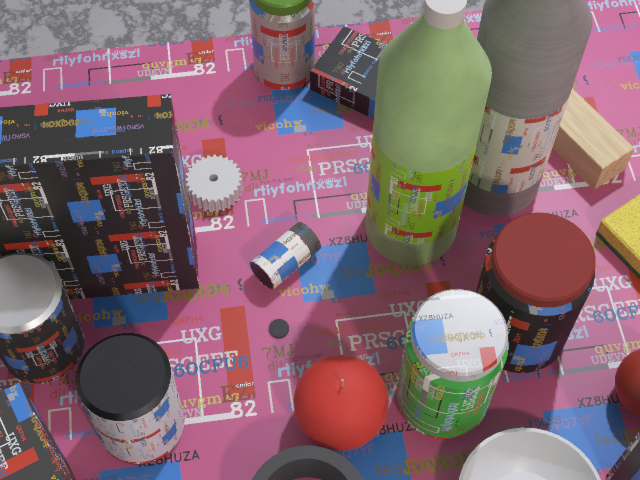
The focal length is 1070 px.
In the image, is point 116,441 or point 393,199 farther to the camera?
point 393,199

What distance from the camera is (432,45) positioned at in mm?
780

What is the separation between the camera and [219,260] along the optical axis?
1009 millimetres

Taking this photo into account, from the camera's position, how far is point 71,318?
0.91 m

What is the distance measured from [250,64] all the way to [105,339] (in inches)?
15.71

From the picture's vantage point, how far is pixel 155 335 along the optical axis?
96.8cm

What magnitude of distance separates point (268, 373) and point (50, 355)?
189mm

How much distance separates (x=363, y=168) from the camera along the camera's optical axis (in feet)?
3.49

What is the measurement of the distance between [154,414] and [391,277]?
10.95 inches

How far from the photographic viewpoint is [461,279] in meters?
1.00

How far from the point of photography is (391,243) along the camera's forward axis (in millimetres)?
985

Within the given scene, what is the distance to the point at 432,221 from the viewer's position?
0.94m

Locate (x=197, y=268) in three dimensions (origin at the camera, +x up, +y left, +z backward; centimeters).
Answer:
(-2.6, 11.4, -99.4)

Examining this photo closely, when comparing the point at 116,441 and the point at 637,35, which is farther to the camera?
the point at 637,35

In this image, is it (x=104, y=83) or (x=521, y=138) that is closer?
(x=521, y=138)

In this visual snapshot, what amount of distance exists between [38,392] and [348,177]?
35.8 centimetres

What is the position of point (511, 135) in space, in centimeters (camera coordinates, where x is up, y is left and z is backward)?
(9.0, -16.5, -92.4)
